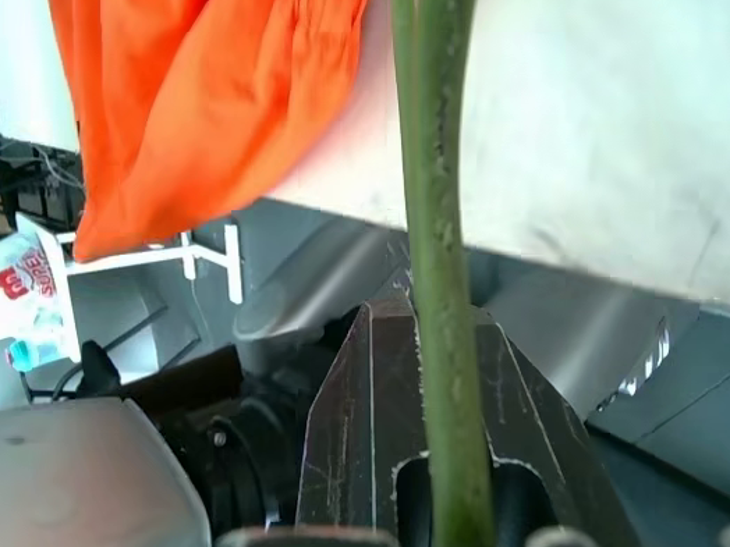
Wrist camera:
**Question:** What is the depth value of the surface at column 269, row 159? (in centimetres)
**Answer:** 19.5 centimeters

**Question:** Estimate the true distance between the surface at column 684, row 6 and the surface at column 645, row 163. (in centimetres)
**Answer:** 3.1 centimeters

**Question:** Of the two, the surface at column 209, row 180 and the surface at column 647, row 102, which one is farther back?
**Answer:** the surface at column 209, row 180

